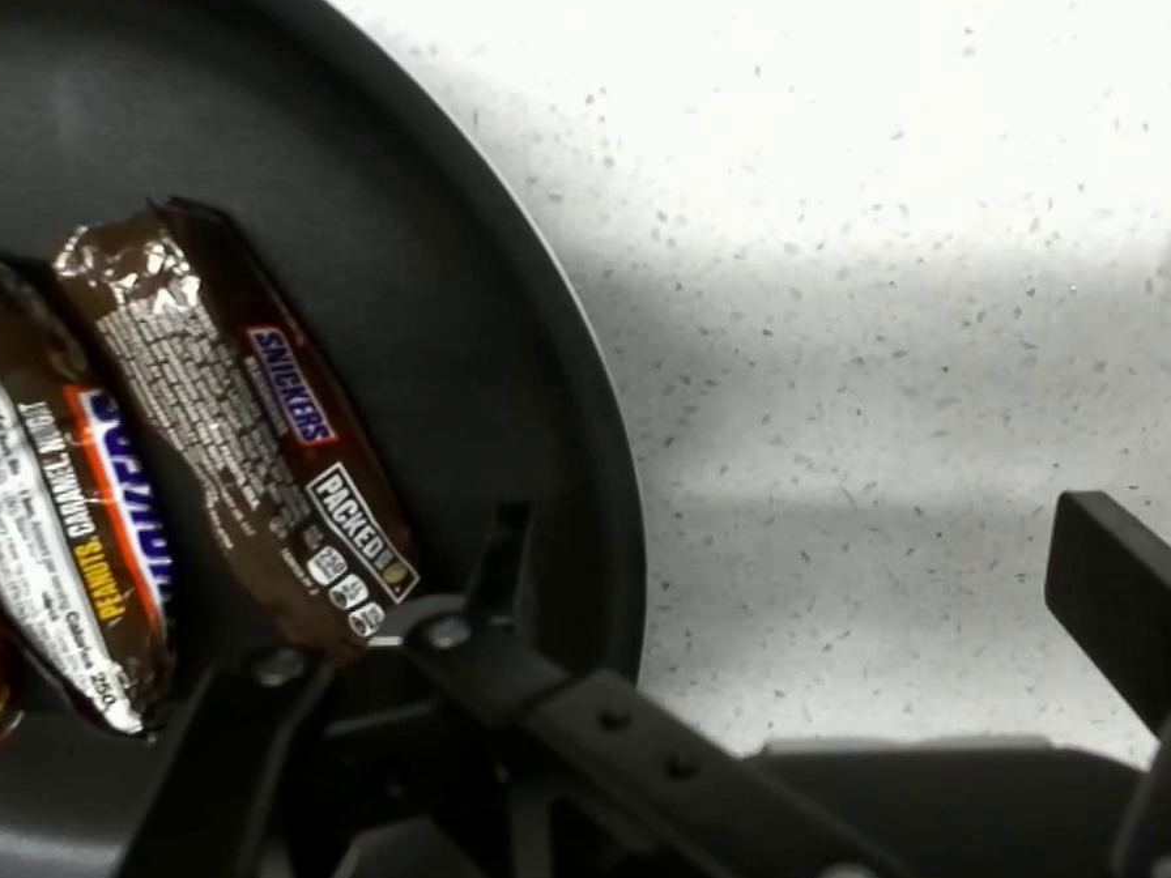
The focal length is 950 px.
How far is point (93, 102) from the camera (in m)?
0.21
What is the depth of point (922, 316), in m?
0.24
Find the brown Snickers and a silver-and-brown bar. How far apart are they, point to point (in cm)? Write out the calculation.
Brown Snickers: pixel (213, 400), depth: about 20.6 cm
Silver-and-brown bar: pixel (43, 489), depth: about 22.5 cm
Difference in the image plane: about 5.2 cm
Depth difference = 22.5 - 20.6 = 1.9 cm
Distance = sqrt(difference in the image plane^2 + depth difference^2) = sqrt(5.2^2 + 1.9^2) = 5.5 cm
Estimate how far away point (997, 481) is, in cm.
25.6
